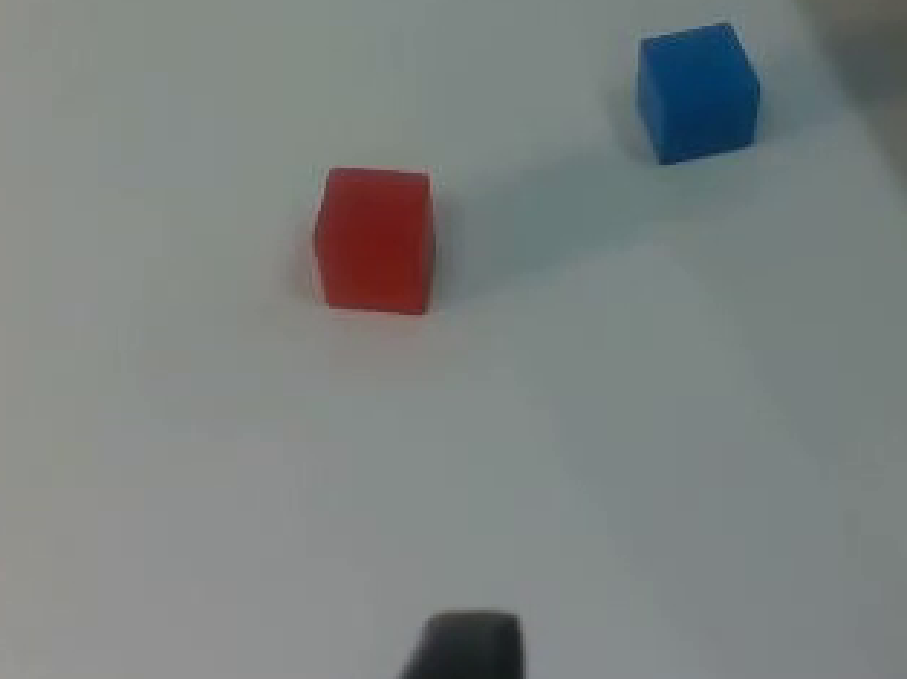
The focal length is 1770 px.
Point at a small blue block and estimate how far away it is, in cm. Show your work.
Position in the image: (697, 88)
Opposite edges: (685, 33), (711, 155)
Apparent size = sqrt((711 - 685)^2 + (155 - 33)^2) = 125 px
Real size: about 3.7 cm
Distance from the camera = focal length * real size / apparent size = 1770 * 3.7 / 125 = 52.4 cm
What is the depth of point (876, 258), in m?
0.51
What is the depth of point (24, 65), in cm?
56.3
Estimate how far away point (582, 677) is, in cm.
42.7
